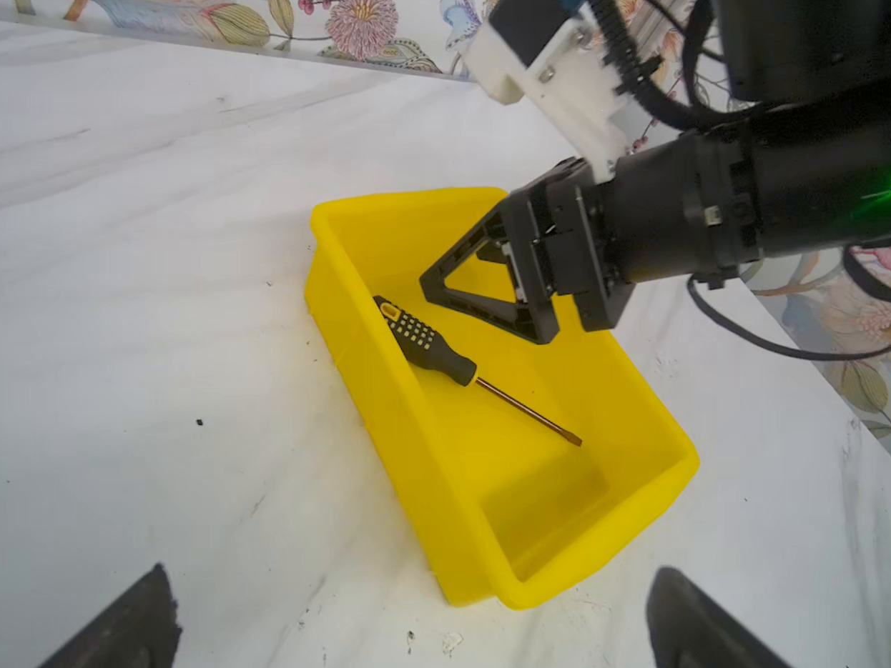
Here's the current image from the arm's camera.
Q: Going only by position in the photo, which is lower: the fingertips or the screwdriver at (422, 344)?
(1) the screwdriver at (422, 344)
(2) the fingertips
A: (2)
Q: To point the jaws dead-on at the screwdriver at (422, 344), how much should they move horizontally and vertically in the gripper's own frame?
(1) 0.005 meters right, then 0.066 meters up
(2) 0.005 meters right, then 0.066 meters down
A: (2)
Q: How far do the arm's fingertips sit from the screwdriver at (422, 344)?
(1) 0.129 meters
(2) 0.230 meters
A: (2)
